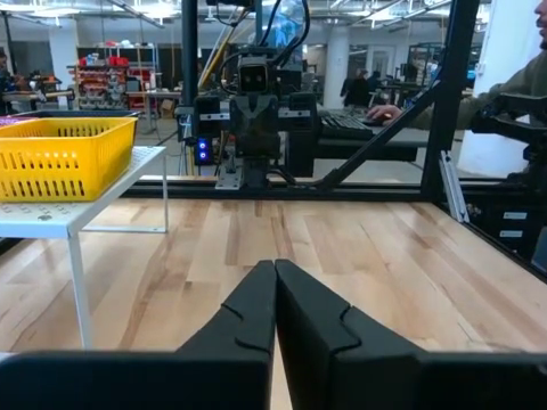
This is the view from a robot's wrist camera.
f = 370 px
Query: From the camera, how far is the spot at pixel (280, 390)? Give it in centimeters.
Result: Approximately 29.9 centimetres
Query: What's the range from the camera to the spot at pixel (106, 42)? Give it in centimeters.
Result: Approximately 371.8 centimetres
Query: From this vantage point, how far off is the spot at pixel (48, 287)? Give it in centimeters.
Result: Approximately 42.0 centimetres
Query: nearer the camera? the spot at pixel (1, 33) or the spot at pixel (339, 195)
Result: The spot at pixel (339, 195)
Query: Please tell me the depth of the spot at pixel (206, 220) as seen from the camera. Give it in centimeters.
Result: Approximately 64.6 centimetres
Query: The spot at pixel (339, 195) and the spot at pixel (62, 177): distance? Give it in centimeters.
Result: Approximately 57.0 centimetres
